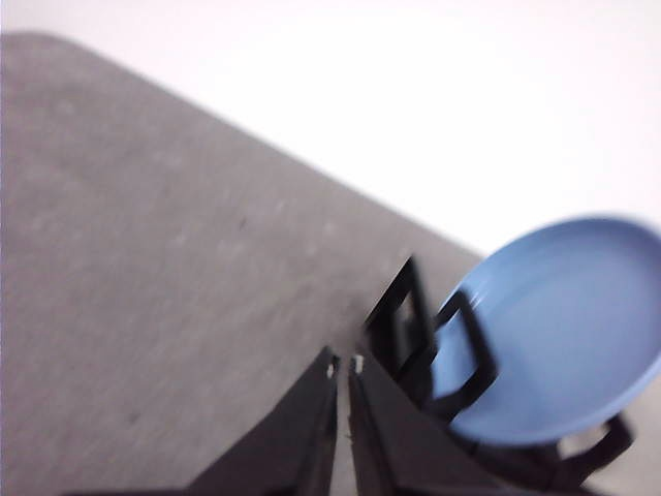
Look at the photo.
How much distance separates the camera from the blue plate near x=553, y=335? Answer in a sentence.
The blue plate near x=553, y=335 sits about 360 mm away.
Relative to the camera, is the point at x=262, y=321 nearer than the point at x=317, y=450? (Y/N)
N
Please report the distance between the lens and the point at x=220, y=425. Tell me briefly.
265 mm, roughly.
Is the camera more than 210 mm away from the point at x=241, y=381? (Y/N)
Y
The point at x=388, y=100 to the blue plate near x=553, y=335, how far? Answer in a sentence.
They're about 446 mm apart.
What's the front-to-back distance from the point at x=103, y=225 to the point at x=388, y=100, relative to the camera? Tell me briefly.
331 mm more distance.
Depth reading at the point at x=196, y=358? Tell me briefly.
Close to 296 mm.
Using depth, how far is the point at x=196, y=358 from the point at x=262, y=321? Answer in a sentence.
It comes to 70 mm.
